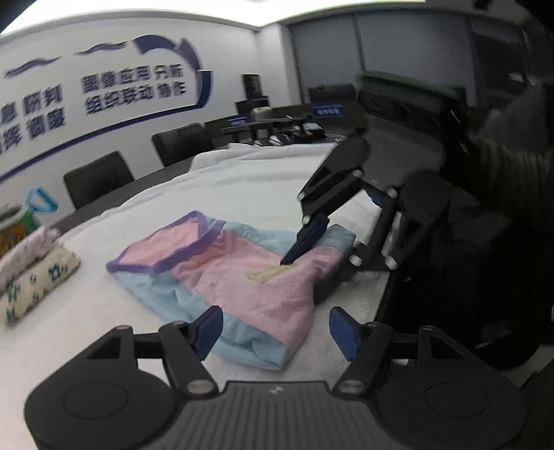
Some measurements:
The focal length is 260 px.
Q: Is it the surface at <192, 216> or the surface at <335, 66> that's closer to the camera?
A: Of the surface at <192, 216> and the surface at <335, 66>, nearest the camera position is the surface at <192, 216>.
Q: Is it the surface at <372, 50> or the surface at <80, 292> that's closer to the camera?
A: Of the surface at <372, 50> and the surface at <80, 292>, nearest the camera position is the surface at <80, 292>.
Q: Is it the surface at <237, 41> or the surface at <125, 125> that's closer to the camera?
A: Of the surface at <237, 41> and the surface at <125, 125>, nearest the camera position is the surface at <125, 125>.
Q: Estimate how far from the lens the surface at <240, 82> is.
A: Relative to the camera, the surface at <240, 82> sits at a depth of 3.42 meters.
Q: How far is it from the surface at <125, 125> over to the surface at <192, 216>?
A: In the real scene, the surface at <125, 125> and the surface at <192, 216> are separated by 2.69 meters, point to point.
